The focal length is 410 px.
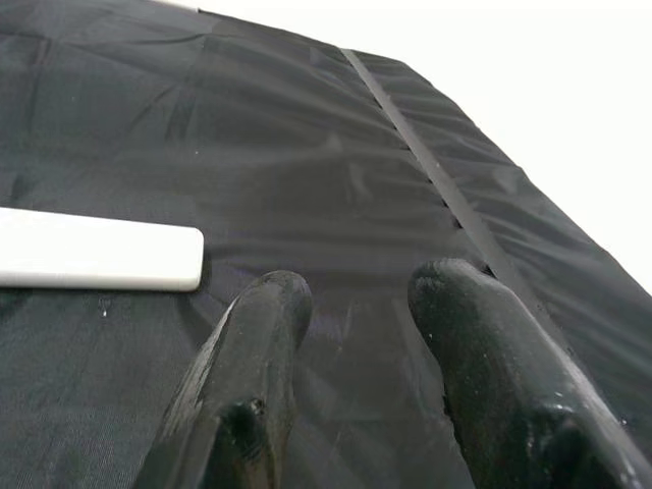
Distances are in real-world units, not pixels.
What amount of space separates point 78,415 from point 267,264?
10.0 cm

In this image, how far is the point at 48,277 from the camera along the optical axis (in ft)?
0.534

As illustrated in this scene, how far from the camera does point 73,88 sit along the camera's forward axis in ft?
0.872

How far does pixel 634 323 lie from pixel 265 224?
0.219 meters

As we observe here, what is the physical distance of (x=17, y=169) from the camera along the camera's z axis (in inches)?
8.12

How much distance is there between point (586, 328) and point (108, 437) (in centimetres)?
23.6

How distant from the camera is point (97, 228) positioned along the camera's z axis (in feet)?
0.585

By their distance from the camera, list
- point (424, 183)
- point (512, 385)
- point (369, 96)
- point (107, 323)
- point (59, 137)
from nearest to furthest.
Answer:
point (512, 385), point (107, 323), point (59, 137), point (424, 183), point (369, 96)

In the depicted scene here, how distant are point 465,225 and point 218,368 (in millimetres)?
248

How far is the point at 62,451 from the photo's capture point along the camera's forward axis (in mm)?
129

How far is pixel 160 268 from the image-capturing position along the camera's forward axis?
17.7 cm

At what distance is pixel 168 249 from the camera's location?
0.183 metres

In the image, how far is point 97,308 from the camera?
167 millimetres

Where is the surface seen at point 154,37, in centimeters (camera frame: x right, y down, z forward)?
(-15.0, -17.8, 36.4)

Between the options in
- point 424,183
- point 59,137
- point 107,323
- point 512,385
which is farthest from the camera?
point 424,183

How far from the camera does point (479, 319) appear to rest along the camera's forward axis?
0.071m

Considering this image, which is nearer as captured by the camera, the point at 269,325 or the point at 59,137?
the point at 269,325

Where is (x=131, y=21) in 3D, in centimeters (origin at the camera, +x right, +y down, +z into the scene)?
(-17.7, -19.9, 37.9)

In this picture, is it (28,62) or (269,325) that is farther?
(28,62)

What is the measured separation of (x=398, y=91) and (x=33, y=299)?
41.6 centimetres

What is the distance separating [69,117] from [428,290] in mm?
248

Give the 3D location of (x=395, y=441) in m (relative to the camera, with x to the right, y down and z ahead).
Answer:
(0.028, 0.079, 0.159)

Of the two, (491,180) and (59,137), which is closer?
(59,137)
